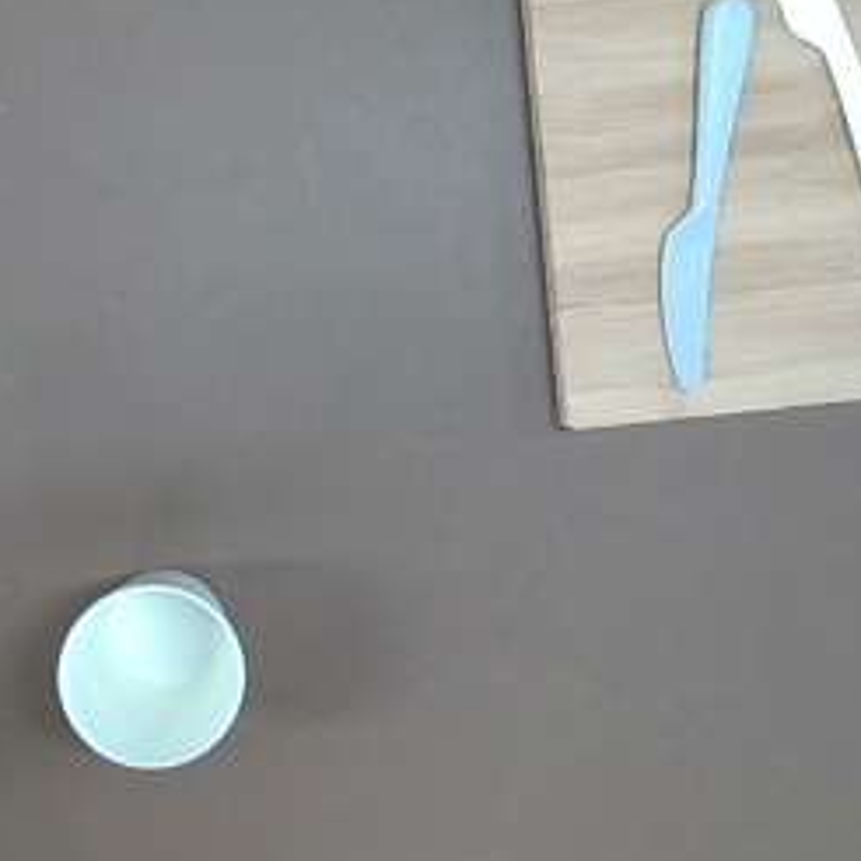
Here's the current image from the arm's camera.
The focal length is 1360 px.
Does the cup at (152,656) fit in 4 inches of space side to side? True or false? true
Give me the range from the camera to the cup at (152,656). 618 millimeters
